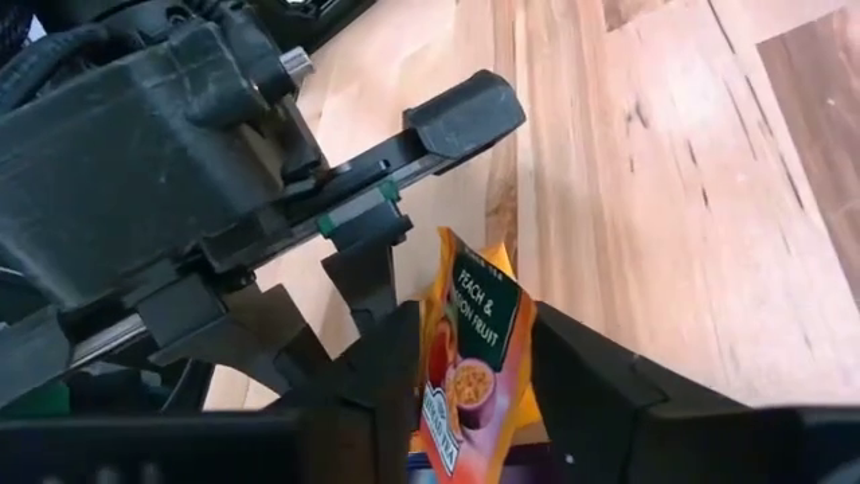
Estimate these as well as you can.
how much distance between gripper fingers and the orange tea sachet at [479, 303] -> 0.9 cm
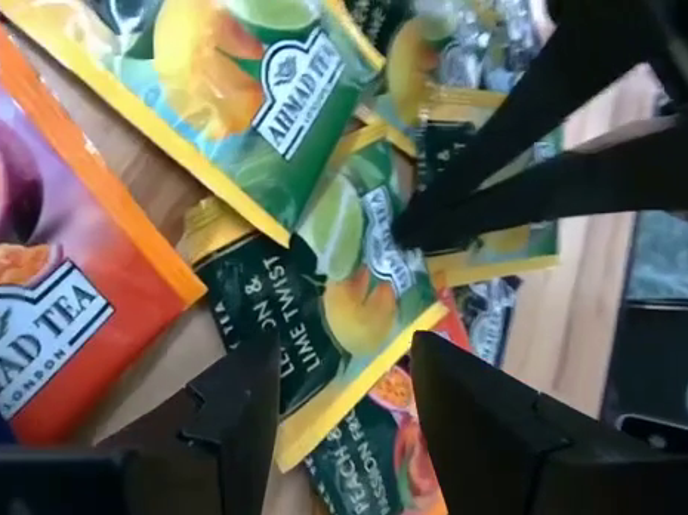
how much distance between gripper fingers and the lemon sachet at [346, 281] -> 2.3 cm
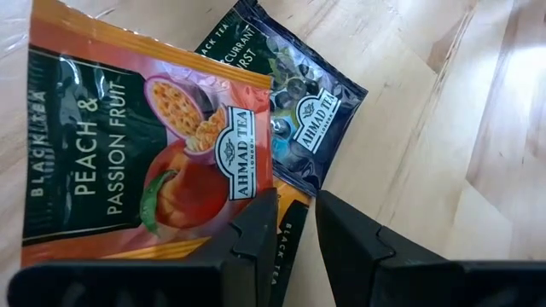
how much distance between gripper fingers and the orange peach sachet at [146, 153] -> 6.0 cm
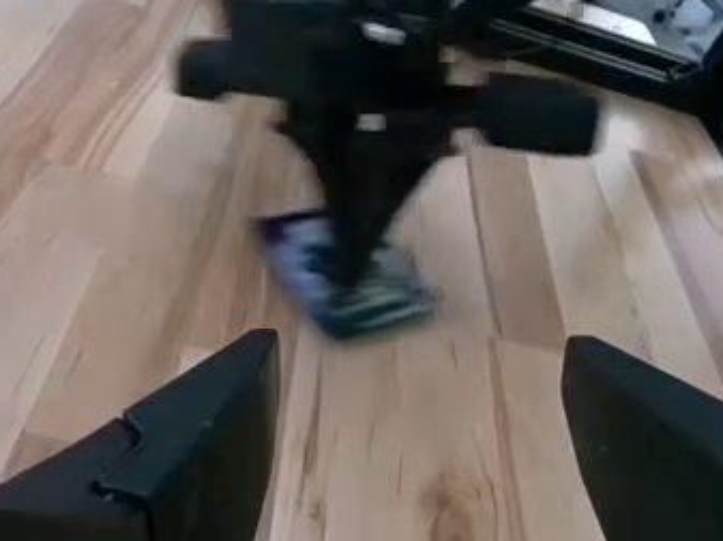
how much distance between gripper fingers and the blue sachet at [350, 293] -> 21.3 cm
